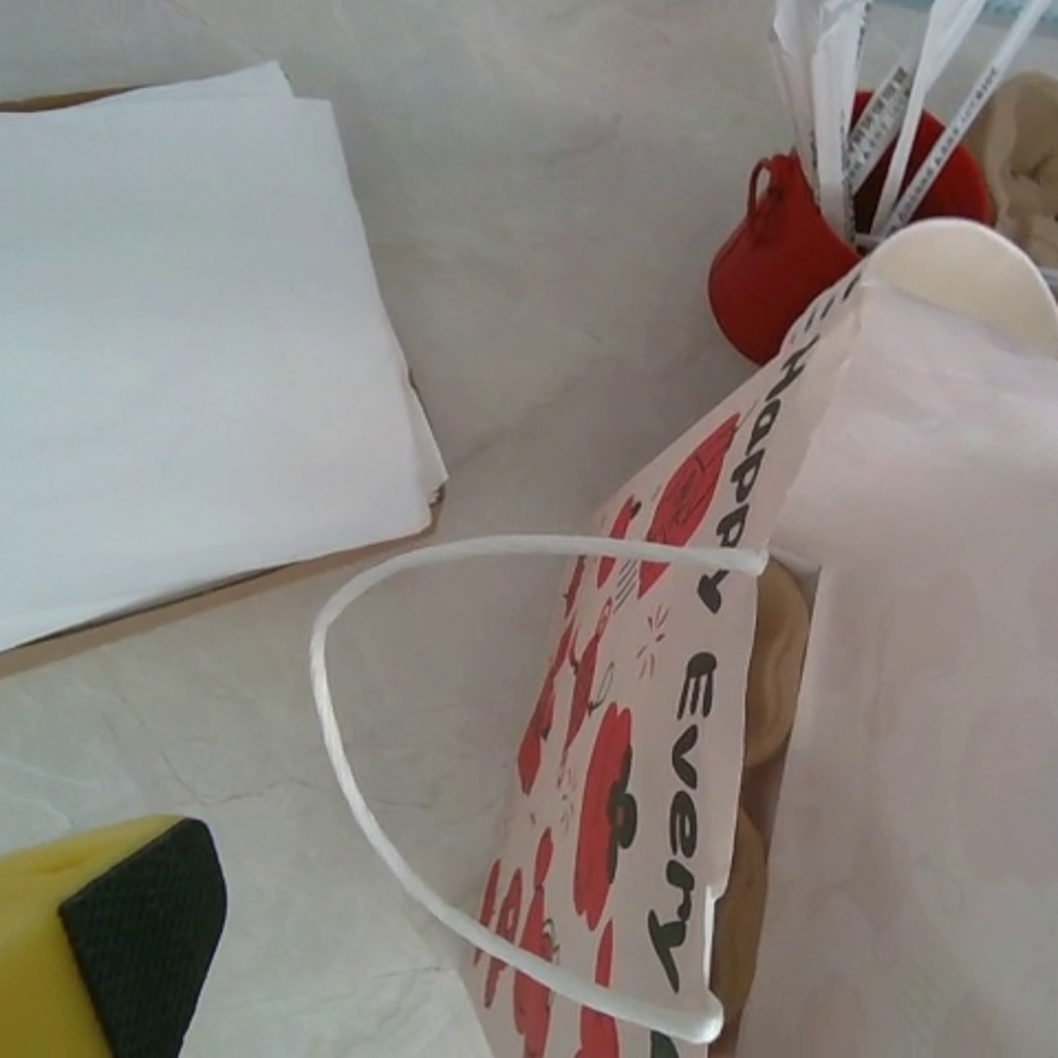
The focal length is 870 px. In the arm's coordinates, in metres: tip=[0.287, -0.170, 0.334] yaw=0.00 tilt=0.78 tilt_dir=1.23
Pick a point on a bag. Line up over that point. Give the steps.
Bag: pixel (629, 772)
Going straight down, the gripper lands at: (414, 791)
Offset right in the image ≈ 0.033 m
Offset up in the image ≈ 0.009 m
Image right, in the arm's axes = (cos(yaw), sin(yaw)) = (cos(0.00), sin(0.00)) = (1.000, 0.000)
Image up, in the arm's axes = (-sin(yaw), cos(yaw)) = (0.000, 1.000)
Move = offset right · image right + offset up · image up = 0.033 · (1.000, 0.000) + 0.009 · (0.000, 1.000) = (0.033, 0.009) m
New position = tip + move = (0.287, -0.170) + (0.033, 0.009) = (0.320, -0.161) m
Distance to move = √(0.033² + 0.009²) = 0.034 m
Already lined up (within 0.02 m)? 0.034 ≥ 0.02, so no
